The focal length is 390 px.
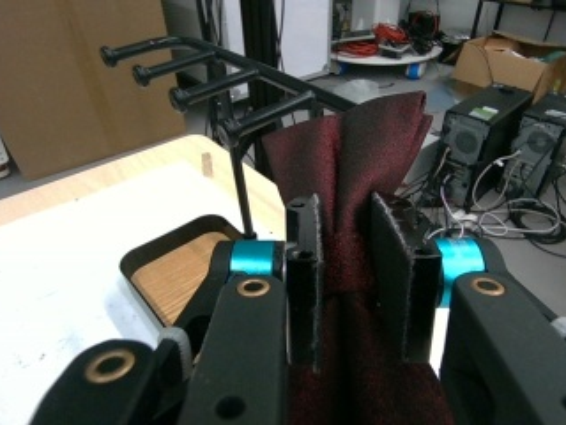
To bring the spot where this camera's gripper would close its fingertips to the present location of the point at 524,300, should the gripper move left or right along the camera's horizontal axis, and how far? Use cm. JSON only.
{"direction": "right", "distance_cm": 2.5}

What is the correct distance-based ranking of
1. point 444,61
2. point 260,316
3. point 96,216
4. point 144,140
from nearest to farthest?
point 260,316, point 96,216, point 144,140, point 444,61

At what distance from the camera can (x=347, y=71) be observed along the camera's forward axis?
2.770 m

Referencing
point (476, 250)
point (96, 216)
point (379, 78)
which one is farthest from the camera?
point (379, 78)

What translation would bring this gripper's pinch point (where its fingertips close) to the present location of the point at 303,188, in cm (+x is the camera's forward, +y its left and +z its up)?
(1.5, 0.9, 1.4)

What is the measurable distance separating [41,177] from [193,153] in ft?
4.842

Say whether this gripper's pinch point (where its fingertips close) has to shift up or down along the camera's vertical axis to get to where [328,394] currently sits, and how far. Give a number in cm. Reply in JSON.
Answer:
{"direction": "down", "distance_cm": 3.8}

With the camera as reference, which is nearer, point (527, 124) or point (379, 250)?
point (379, 250)

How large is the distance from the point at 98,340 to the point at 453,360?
0.297 m

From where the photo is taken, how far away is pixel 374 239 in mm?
110

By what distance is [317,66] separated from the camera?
8.483 feet

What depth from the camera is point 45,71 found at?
1.535 metres

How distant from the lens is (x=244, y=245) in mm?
89

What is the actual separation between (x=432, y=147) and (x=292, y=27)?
1.279 metres

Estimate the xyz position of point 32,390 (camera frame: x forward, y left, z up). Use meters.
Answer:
(0.272, 0.171, -0.122)

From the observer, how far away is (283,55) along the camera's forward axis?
2.378m

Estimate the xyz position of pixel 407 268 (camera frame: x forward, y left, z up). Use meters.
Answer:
(0.078, -0.026, -0.011)

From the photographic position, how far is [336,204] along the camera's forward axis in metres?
0.122

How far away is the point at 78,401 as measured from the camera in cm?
4.9

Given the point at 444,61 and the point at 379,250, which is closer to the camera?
the point at 379,250

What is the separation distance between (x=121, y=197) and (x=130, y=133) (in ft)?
5.027

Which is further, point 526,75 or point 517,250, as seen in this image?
point 526,75

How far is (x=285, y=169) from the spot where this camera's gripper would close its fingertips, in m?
0.035

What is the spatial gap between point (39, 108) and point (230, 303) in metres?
1.853

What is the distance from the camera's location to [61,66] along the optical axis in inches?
61.22

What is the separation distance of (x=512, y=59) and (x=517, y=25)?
0.869 m

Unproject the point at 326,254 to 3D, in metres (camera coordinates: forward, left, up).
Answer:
(0.114, -0.013, -0.012)
